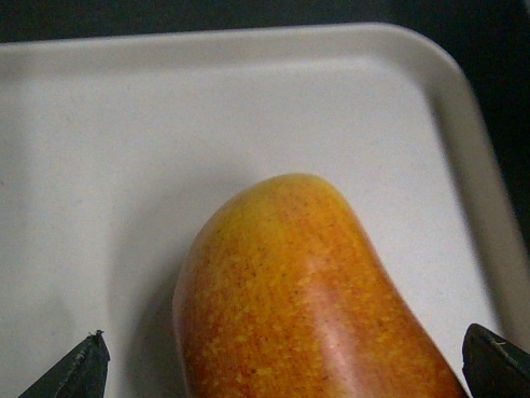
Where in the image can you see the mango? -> x=320, y=354
